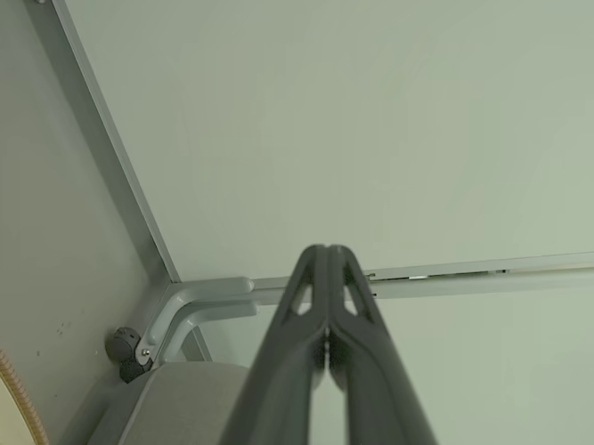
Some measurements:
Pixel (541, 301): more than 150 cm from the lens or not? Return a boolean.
false
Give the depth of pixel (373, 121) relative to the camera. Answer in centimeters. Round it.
72
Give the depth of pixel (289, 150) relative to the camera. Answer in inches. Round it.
30
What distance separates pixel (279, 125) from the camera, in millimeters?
739
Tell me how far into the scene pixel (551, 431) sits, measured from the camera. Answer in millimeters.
1113
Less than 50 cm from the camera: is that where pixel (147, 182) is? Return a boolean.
false
